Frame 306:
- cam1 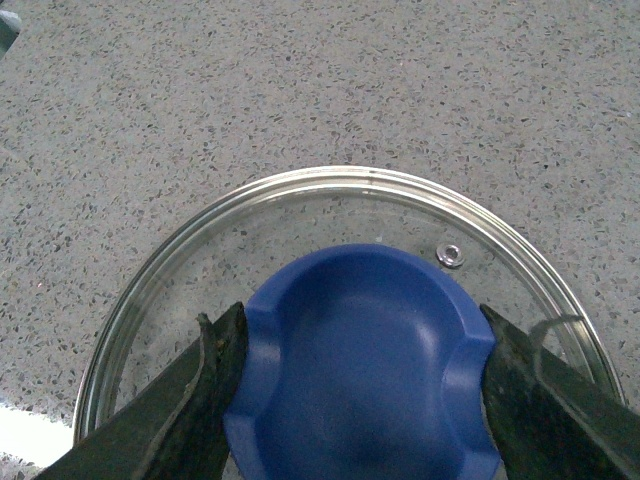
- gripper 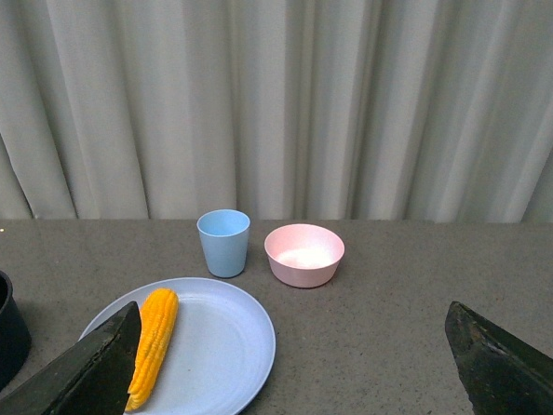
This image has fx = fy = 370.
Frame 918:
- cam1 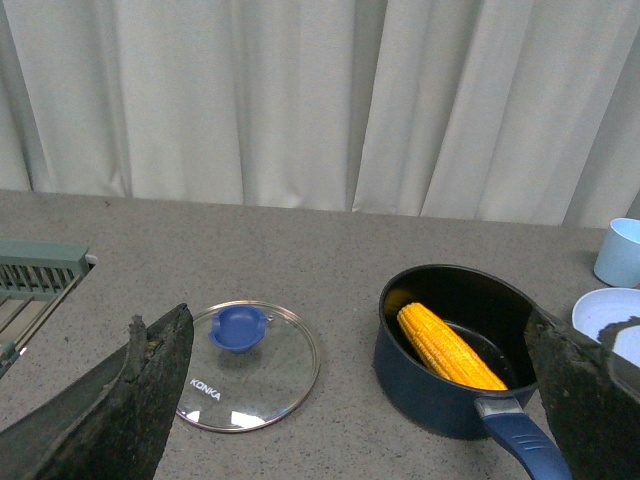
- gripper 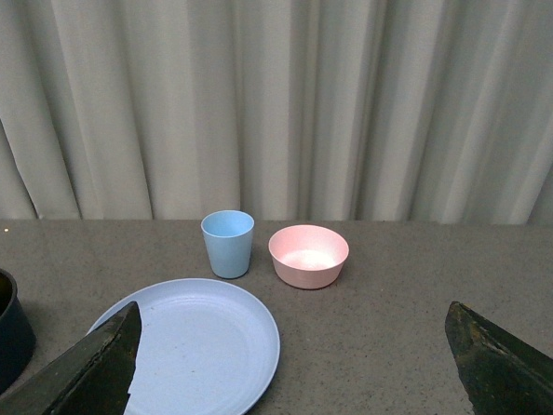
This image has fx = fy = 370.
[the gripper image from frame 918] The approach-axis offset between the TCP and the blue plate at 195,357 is 21.8 cm.
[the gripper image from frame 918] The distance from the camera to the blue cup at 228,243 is 51.4 cm.
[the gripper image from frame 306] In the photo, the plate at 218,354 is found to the left of the gripper.
